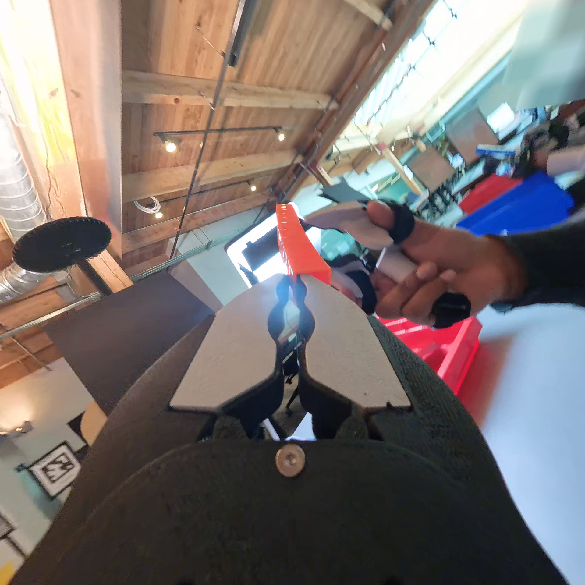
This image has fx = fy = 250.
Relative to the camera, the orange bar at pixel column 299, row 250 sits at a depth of 0.15m.
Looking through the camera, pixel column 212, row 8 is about 2.24m away.
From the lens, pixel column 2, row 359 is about 4.33m away.
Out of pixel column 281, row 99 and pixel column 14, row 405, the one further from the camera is pixel column 14, row 405.
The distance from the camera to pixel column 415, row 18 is 3.60m.
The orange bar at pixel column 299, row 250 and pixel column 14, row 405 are 7.34m apart.
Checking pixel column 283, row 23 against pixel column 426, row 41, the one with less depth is pixel column 283, row 23.
